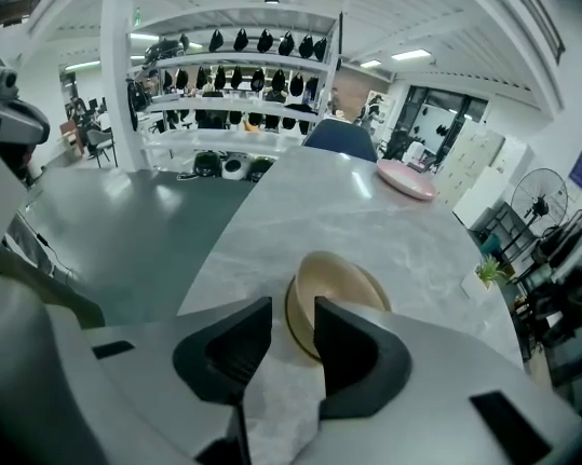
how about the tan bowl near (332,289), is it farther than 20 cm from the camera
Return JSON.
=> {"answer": false}
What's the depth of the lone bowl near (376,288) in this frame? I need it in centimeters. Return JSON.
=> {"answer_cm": 15.5}
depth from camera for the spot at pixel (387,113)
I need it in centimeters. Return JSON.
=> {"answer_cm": 459.3}
